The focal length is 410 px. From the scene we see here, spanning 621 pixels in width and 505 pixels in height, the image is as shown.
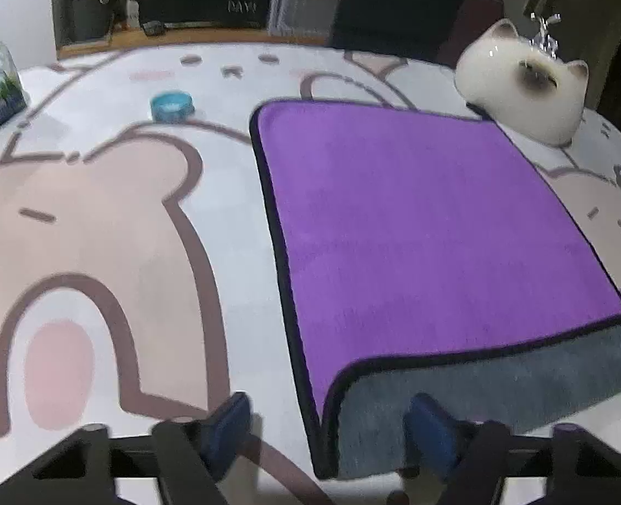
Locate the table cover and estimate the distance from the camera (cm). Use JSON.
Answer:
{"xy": [86, 262], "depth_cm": 22.5}

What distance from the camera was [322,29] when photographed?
1839 millimetres

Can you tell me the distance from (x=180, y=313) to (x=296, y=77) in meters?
0.309

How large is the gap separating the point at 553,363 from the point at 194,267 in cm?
22.8

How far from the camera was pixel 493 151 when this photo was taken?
0.392 m

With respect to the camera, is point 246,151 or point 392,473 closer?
point 392,473

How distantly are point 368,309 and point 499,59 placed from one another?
1.257 ft

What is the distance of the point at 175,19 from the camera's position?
1685 millimetres

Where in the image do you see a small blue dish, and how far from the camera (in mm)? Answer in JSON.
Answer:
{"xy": [172, 105], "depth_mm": 341}

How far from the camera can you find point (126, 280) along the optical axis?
0.223m

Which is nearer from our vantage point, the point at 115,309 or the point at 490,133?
the point at 115,309

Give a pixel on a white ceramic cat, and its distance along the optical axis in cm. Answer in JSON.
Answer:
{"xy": [526, 86], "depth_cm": 41.3}

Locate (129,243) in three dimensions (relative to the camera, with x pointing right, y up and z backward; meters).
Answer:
(-0.113, 0.008, -0.240)

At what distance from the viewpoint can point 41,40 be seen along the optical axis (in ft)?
4.732

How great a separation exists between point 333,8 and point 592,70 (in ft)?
6.521

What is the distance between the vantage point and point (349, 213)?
0.282m

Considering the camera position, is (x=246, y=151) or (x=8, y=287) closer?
(x=8, y=287)

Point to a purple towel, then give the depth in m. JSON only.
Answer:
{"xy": [421, 218], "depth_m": 0.293}

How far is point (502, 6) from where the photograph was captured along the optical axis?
5.298 feet

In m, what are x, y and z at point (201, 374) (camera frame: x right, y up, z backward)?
(-0.055, -0.060, -0.194)

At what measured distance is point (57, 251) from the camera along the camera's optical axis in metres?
0.227
